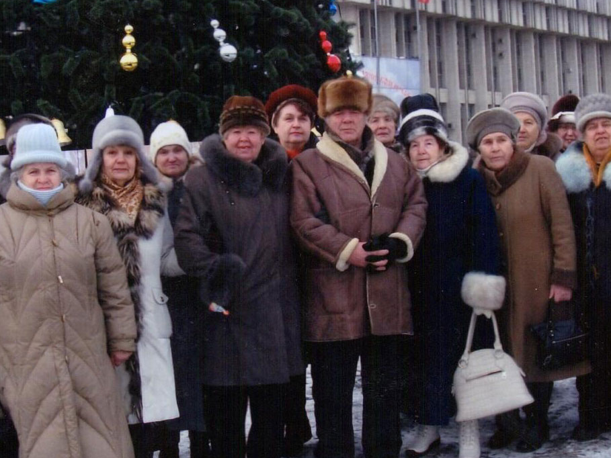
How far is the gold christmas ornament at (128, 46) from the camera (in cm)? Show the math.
Edge pixels: (125, 25), (132, 71)
True size ≈ 31.9 cm
Size in pixels = √((132 - 125)² + (71 - 25)²) = 47 px
Focal length ≈ 960 px
Depth = focal length × true size / size in pixels = 960 × 31.9 / 47 = 651.6 cm
